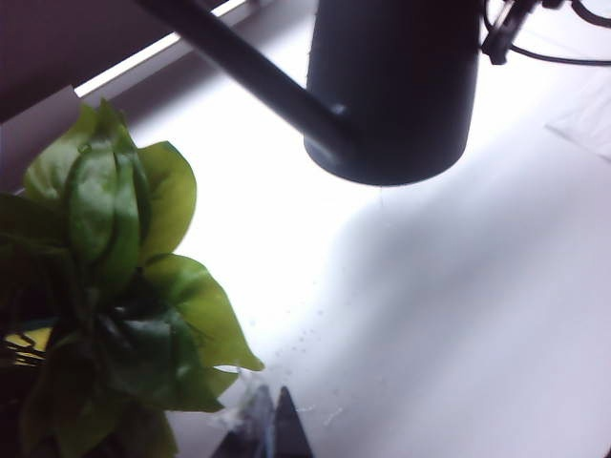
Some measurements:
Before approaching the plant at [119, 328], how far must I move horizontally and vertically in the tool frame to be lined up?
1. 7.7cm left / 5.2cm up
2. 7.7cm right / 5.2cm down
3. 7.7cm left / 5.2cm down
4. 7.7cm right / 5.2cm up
3
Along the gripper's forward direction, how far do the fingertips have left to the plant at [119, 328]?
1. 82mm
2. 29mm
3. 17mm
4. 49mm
1
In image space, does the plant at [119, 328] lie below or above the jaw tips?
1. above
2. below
1
